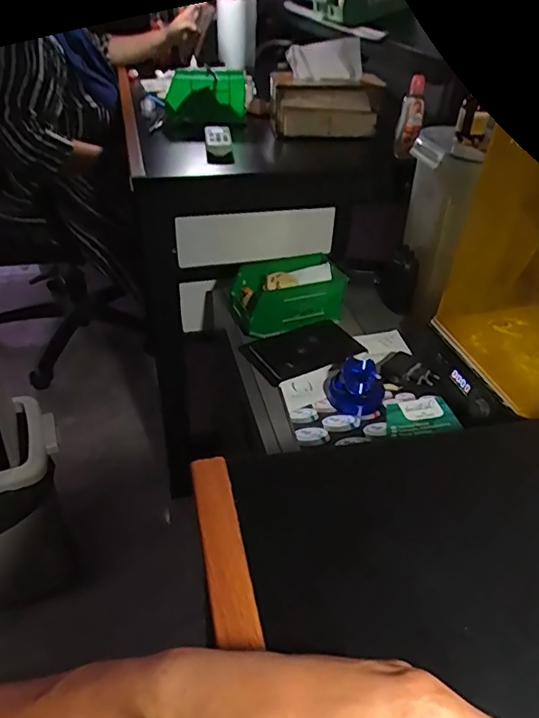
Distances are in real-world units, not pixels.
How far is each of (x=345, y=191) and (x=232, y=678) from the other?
34.07 inches

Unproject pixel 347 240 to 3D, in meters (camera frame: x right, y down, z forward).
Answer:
(0.146, -0.220, 0.999)

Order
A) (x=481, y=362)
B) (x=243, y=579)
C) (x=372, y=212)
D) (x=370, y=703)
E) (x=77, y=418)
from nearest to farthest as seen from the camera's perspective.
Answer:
1. (x=370, y=703)
2. (x=243, y=579)
3. (x=481, y=362)
4. (x=372, y=212)
5. (x=77, y=418)

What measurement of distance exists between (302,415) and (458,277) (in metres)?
0.273

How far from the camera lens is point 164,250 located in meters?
0.923

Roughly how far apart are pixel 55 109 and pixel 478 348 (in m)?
0.913

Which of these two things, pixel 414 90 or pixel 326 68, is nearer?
pixel 414 90

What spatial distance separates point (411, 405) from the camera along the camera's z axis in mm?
702

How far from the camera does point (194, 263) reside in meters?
0.959

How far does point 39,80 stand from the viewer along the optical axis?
38.51 inches

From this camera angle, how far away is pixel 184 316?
101.6 centimetres

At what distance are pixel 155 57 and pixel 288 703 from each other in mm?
1474

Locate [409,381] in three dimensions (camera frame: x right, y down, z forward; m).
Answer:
(0.190, 0.030, 0.727)

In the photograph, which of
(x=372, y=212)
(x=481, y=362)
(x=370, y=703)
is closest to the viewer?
(x=370, y=703)

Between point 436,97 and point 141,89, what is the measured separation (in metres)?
0.642

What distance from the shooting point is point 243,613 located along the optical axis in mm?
289

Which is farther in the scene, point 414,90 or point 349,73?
point 349,73

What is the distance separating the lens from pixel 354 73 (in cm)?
97.5

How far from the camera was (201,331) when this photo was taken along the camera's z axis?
1.048 metres

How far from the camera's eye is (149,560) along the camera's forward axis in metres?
1.071

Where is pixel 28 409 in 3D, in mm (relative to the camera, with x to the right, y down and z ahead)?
(-463, 96, 1028)

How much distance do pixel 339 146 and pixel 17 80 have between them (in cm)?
58.2
